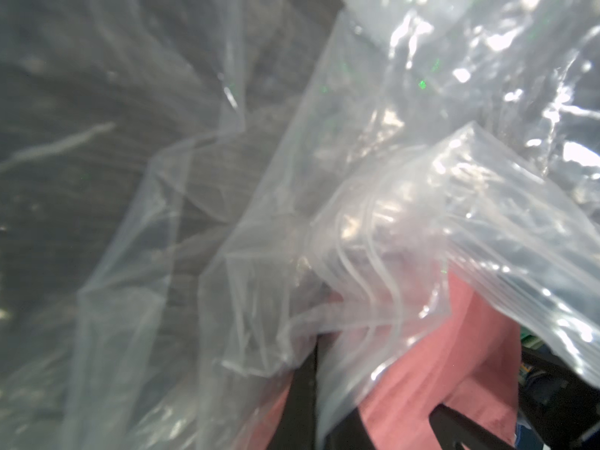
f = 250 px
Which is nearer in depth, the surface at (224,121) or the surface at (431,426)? The surface at (224,121).
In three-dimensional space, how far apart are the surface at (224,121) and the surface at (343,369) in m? Around 0.076 m.
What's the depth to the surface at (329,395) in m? Around 0.070 m.
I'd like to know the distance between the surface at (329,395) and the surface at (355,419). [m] Around 0.010 m.
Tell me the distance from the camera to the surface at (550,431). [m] Around 0.169 m.
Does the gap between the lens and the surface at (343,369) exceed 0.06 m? Yes.
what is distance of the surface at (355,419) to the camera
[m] Around 0.062 m.
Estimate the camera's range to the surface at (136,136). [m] Around 0.060 m.
